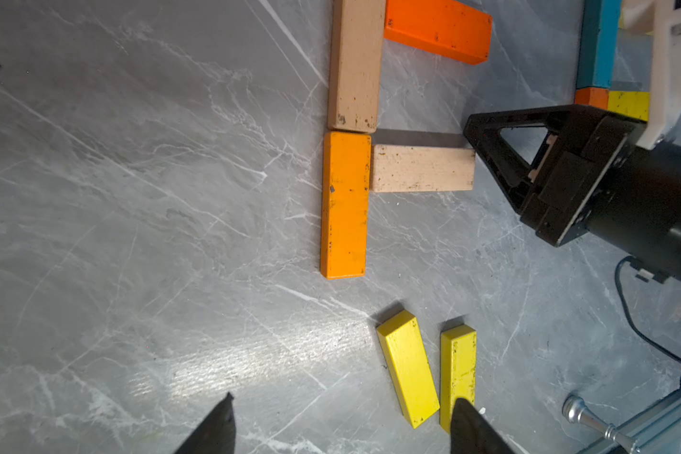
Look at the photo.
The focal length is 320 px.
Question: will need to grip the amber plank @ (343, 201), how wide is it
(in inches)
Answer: 1.2 in

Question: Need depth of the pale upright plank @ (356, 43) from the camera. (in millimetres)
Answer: 191 mm

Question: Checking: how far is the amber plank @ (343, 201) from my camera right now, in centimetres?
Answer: 20.4 cm

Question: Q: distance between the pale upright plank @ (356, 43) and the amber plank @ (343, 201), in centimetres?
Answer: 8.8 cm

